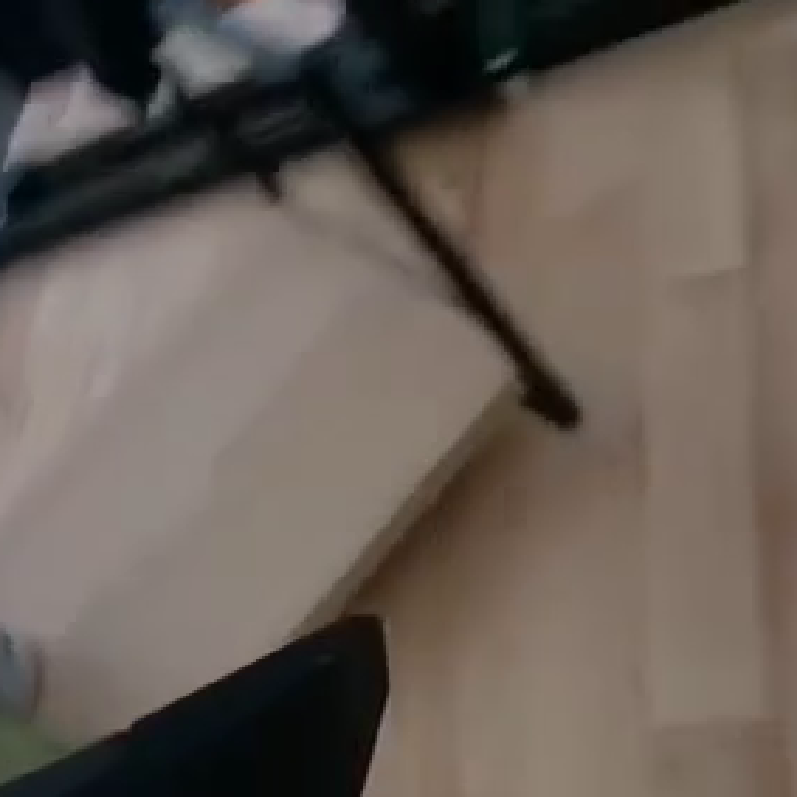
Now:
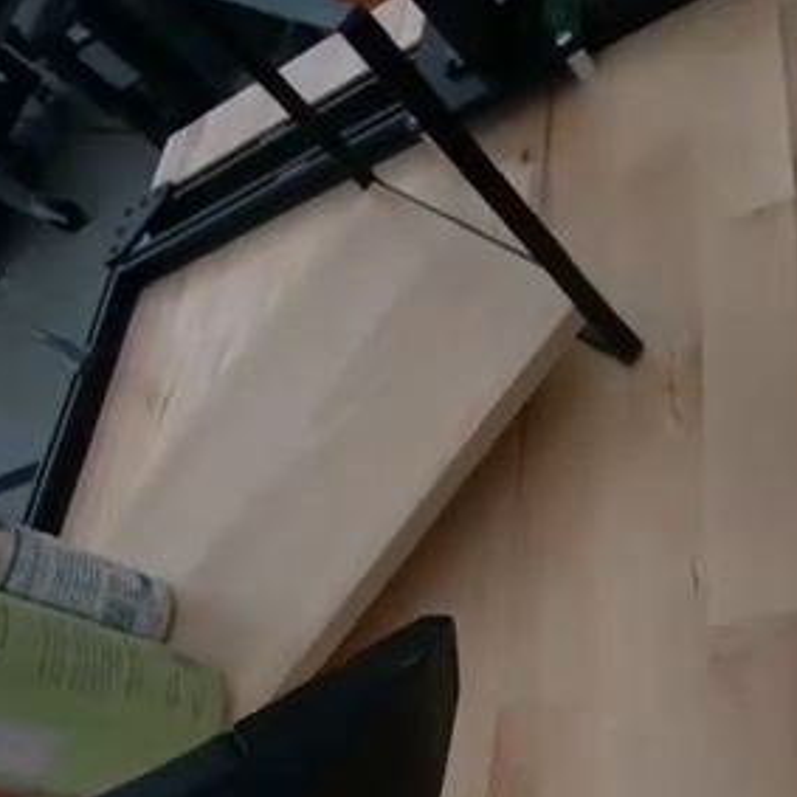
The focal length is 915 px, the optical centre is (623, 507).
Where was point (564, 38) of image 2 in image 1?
[498, 63]
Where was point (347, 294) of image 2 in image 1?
[252, 324]
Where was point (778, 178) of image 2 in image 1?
[730, 247]
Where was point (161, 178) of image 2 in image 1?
[18, 152]
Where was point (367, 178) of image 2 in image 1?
[274, 187]
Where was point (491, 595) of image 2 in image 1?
[407, 674]
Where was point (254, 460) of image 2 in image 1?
[139, 506]
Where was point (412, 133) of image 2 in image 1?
[325, 138]
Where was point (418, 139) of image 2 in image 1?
[332, 144]
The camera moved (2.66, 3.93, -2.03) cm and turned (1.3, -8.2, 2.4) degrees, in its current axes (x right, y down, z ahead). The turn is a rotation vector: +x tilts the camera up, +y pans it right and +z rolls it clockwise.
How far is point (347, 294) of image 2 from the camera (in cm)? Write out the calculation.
In image 1: (252, 324)
Lens distortion: small
With the camera's turn undone = (252, 324) rotated by (-1.3, 8.2, -2.4) degrees = (392, 366)
Parallax in y = 366 - 294 = 72 px
Pixels from centre = 366 - 507 = -141 px
Depth = (focal length · move down - pixels from centre · move ahead) / parallax = (915 · 3.93 - (-141) · (-2.03)) / 72 = (3595.95 - 286.23) / 72 = 3309.72 / 72 = 46.0 cm
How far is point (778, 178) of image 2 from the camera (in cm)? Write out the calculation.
In image 1: (730, 247)
Lens distortion: small
With the camera's turn undone = (730, 247) rotated by (-1.3, 8.2, -2.4) degrees = (854, 256)
Parallax in y = 256 - 178 = 78 px
Pixels from centre = 256 - 507 = -251 px
Depth = (focal length · move down - pixels from centre · move ahead) / parallax = (915 · 3.93 - (-251) · (-2.03)) / 78 = (3595.95 - 509.53) / 78 = 3086.42 / 78 = 39.6 cm
